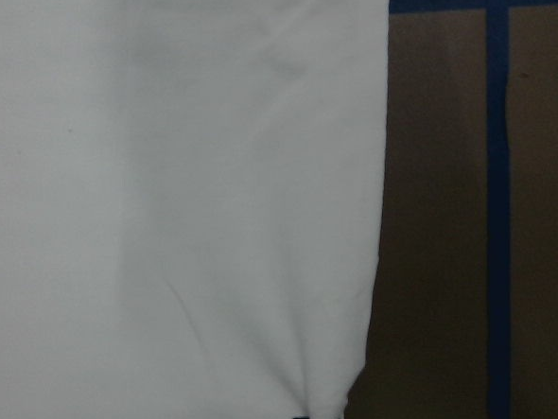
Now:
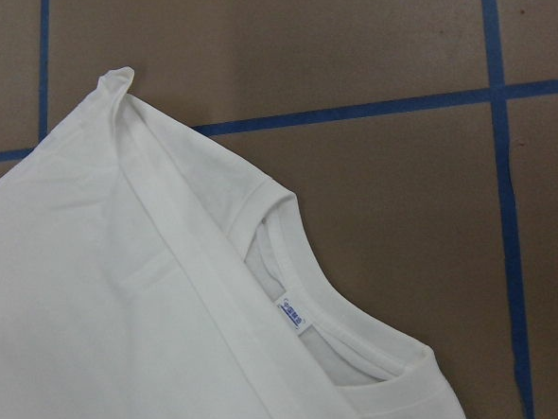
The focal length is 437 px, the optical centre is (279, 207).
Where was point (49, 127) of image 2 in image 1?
out of view
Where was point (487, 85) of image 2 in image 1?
out of view
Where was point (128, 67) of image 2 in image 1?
out of view
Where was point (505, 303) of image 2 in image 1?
[485, 302]
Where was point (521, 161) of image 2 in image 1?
[522, 99]
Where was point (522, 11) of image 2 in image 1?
out of view
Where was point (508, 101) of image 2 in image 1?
[511, 10]
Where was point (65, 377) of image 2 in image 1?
out of view
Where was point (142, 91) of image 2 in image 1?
out of view
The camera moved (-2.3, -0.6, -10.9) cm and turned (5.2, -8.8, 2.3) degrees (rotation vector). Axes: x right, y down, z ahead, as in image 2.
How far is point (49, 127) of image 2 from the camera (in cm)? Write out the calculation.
In image 1: out of view, so can't triangulate
Depth ≈ 41.0 cm
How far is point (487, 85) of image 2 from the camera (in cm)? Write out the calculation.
In image 1: out of view, so can't triangulate
Depth ≈ 30.9 cm
